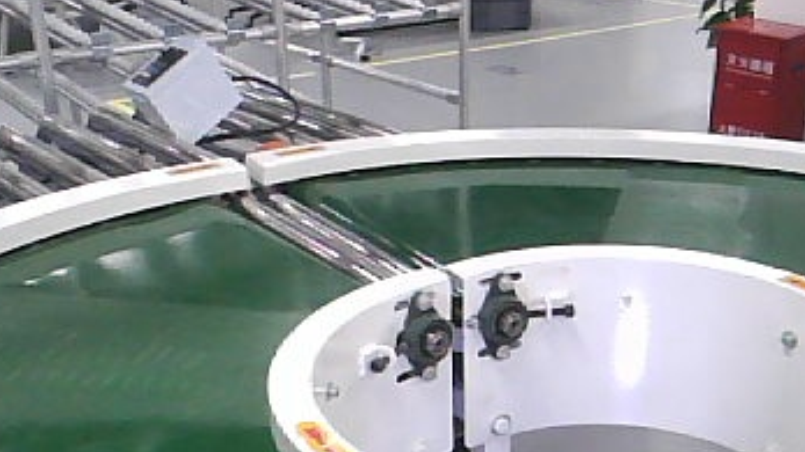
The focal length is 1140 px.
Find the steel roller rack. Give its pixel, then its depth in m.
(22, 10), 2.380 m
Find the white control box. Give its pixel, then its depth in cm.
(189, 96), 207.8 cm
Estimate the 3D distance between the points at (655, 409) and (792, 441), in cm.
18.3
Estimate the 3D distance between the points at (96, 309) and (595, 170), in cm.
86.5
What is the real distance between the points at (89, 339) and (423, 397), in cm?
37.4
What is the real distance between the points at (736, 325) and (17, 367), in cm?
79.0
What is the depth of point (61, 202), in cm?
153.3
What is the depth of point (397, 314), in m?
1.253
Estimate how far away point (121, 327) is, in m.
1.270
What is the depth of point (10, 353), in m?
1.216
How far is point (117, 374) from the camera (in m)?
1.172
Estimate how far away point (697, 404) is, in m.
1.390
